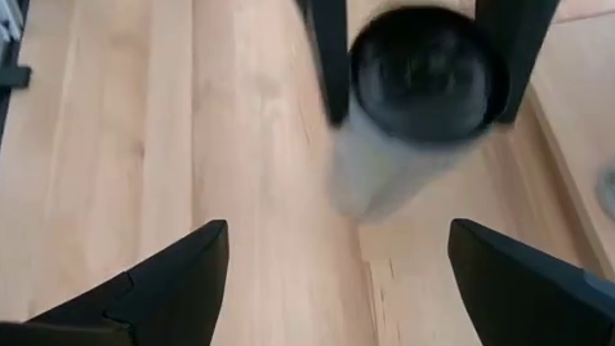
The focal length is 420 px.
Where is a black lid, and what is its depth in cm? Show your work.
Pixel: (429, 83)
Endpoints: (352, 74), (504, 74)
Size in the image = 504 - 352 = 152 px
Real size: about 5.2 cm
Distance from the camera = focal length * real size / size in the image = 420 * 5.2 / 152 = 14.4 cm
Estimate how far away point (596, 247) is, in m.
0.278
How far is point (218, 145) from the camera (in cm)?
38.4
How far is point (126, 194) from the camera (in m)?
0.375
